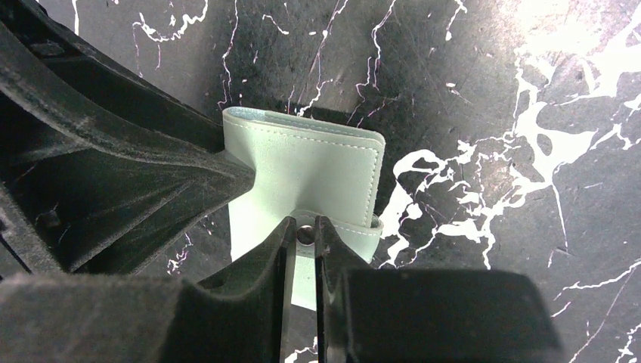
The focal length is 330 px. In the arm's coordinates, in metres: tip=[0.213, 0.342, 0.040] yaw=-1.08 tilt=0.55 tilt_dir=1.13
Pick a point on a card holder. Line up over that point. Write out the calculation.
Card holder: at (314, 159)
Where the gripper would land: (308, 216)
Gap right in the image ≈ 0.003 m
Gap up in the image ≈ 0.029 m
Image right, in the arm's axes = (cos(yaw), sin(yaw)) = (cos(-1.08), sin(-1.08)) = (0.471, -0.882)
Image up, in the arm's axes = (-sin(yaw), cos(yaw)) = (0.882, 0.471)
Move = gap right · image right + gap up · image up = 0.003 · (0.471, -0.882) + 0.029 · (0.882, 0.471) = (0.027, 0.011) m
Target = tip + move = (0.213, 0.342) + (0.027, 0.011) = (0.240, 0.353) m
Distance to move = √(0.027² + 0.011²) = 0.029 m
Lined up before the move (within 0.02 m)? 0.029 ≥ 0.02, so no
